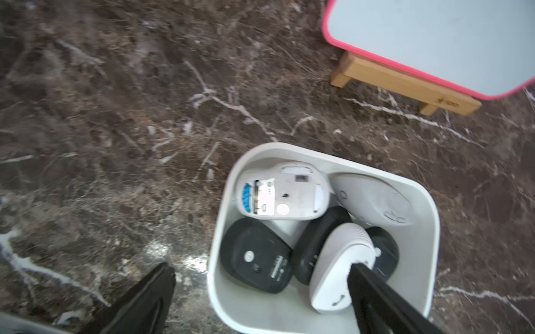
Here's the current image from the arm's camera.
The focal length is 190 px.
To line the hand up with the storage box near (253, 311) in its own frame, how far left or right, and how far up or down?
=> 0.8 centimeters to the left / 11.7 centimeters down
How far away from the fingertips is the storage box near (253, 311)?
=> roughly 12.5 centimeters
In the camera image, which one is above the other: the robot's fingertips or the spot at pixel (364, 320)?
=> the robot's fingertips
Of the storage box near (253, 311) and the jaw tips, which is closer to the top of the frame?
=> the jaw tips
